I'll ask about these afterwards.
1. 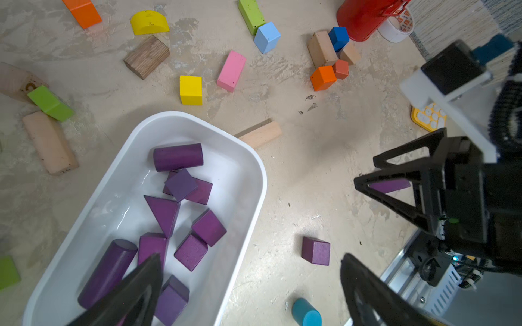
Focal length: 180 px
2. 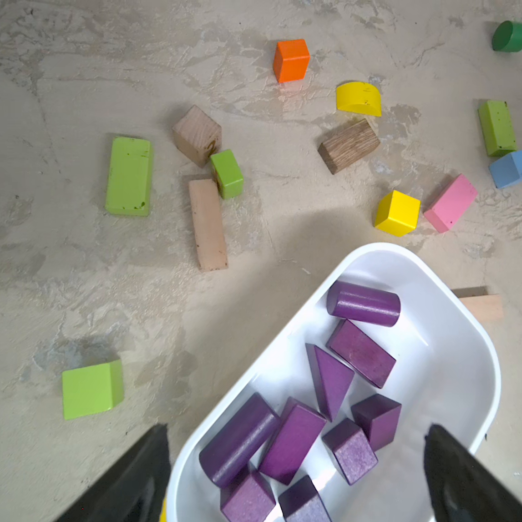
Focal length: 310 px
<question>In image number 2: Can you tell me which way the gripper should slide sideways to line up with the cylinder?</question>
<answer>right</answer>
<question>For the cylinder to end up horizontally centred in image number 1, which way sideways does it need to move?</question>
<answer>right</answer>
